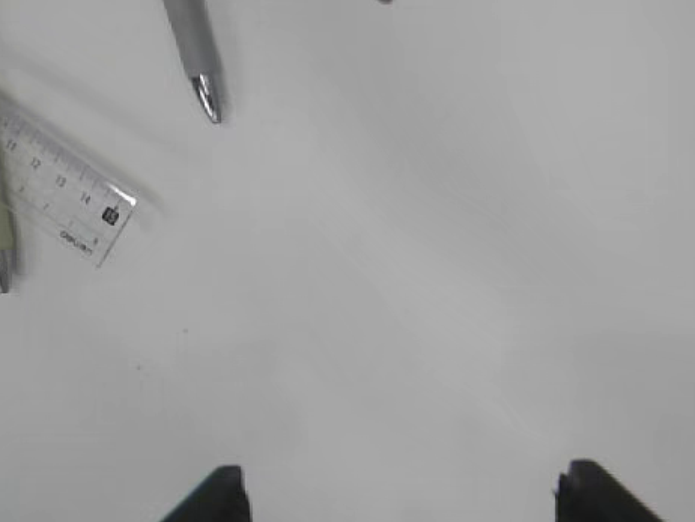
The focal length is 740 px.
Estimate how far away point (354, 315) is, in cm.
28.4
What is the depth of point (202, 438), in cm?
29.5
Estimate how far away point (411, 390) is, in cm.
29.3
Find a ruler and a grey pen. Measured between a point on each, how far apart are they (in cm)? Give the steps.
Ruler: pixel (51, 185), depth ≈ 25.3 cm
Grey pen: pixel (182, 23), depth ≈ 24.7 cm
Offset in the image plane ≈ 7.0 cm
Depth offset = 25.3 - 24.7 = 0.6 cm
Total distance = √(offset in the image plane² + depth offset²) = √(7.0² + 0.6²) = 7.0 cm
